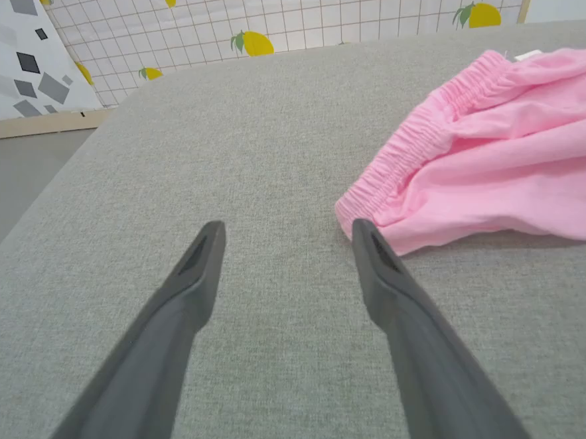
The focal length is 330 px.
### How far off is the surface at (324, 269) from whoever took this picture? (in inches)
7.2 in

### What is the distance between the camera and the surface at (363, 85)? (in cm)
30.1 cm

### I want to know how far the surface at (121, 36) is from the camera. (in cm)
85.6 cm

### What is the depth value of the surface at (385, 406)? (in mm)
144 mm

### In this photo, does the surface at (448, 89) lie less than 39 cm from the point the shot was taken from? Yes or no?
Yes

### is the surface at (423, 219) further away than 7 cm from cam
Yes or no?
Yes

